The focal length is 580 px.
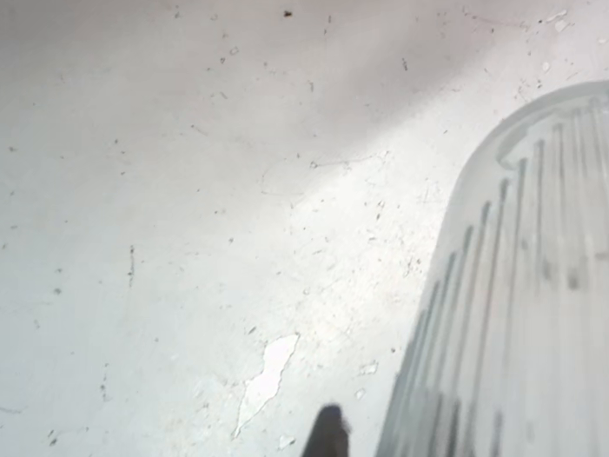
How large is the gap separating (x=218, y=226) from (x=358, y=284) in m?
0.059

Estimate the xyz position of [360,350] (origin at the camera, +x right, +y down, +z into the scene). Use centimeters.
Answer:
(2.4, 4.3, 24.5)

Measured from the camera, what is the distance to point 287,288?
0.232 metres

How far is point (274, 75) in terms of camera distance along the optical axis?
0.695 feet

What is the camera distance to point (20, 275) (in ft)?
0.687

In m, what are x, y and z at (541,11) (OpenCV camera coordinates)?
(0.103, -0.087, 0.231)

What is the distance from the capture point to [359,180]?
229 millimetres

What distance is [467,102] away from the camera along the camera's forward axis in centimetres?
23.2

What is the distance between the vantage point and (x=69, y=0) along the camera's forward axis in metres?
0.192

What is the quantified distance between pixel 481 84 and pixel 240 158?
102 millimetres

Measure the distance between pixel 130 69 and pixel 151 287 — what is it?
0.230 ft

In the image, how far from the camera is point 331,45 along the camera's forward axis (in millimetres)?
214

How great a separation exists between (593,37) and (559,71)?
0.024m

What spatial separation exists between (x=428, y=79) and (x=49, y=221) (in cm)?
14.2

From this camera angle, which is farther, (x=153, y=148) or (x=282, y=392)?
(x=282, y=392)

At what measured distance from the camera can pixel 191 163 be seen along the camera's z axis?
21.3cm

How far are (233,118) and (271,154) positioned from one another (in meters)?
0.018

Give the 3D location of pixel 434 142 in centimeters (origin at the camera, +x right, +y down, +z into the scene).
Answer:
(5.4, -3.3, 23.3)

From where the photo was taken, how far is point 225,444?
240 millimetres
